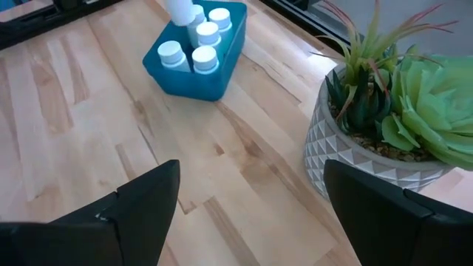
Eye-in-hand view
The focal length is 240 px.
Q: Does aligning the hand with the basket located at <184, 80> involve moving right?
A: no
Q: how far do the fingers have to go forward to get to the basket located at <184, 80>
A: 268 mm ahead.
